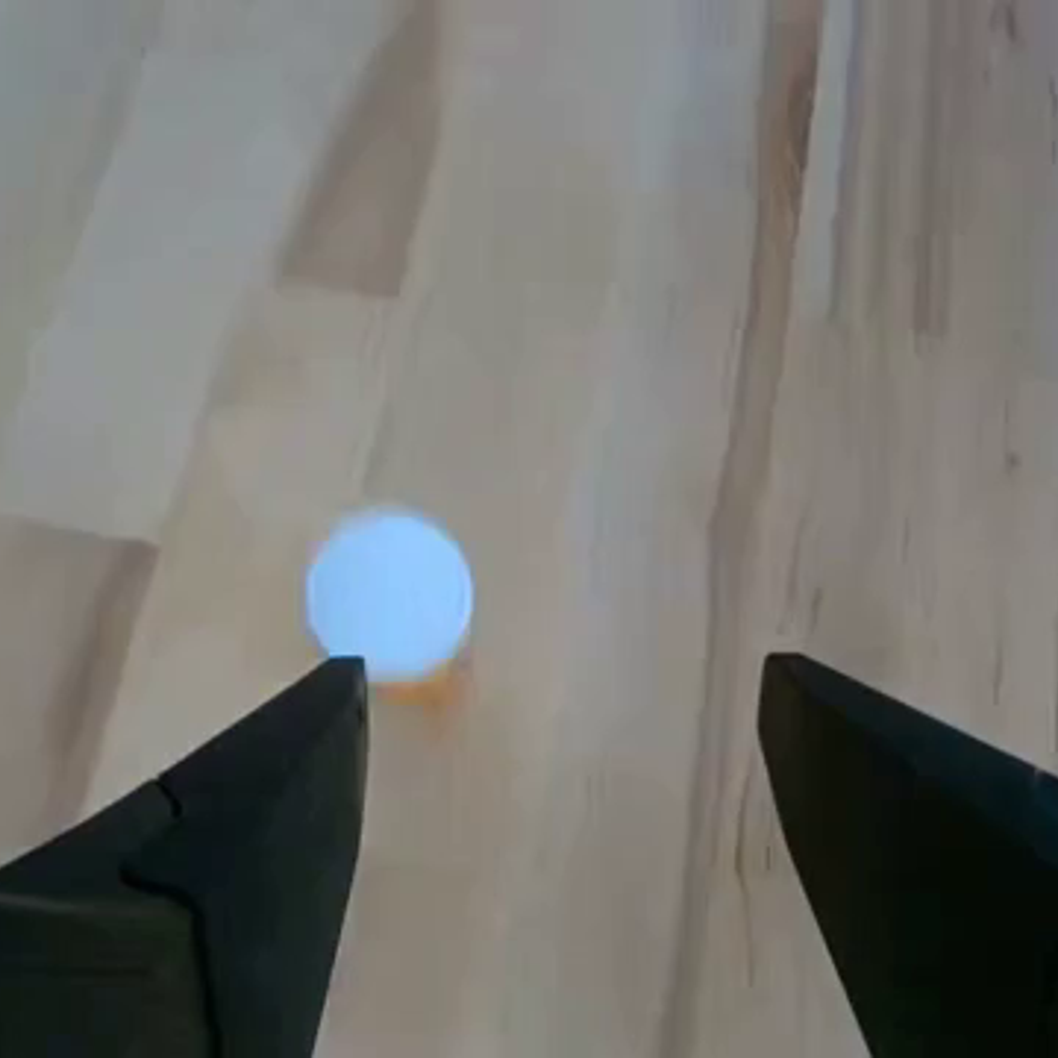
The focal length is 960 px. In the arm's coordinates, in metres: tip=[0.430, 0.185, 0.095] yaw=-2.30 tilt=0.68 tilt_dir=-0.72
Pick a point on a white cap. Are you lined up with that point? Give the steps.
White cap: pixel (389, 574)
Spot straight below the gripper: (541, 765)
Offset right in the image ≈ -0.026 m
Offset up in the image ≈ 0.023 m
Image right, in the arm's axes = (cos(yaw), sin(yaw)) = (cos(-2.30), sin(-2.30)) = (-0.666, -0.746)
Image up, in the arm's axes = (-sin(yaw), cos(yaw)) = (0.746, -0.666)
Move = offset right × image right + offset up × image up = -0.026 × (-0.666, -0.746) + 0.023 × (0.746, -0.666) = (0.034, 0.004) m
New position = tip + move = (0.430, 0.185) + (0.034, 0.004) = (0.464, 0.189) m
Length of the move = √(0.034² + 0.004²) = 0.034 m
Lined up (within 0.02 m)? 0.034 ≥ 0.02, so no
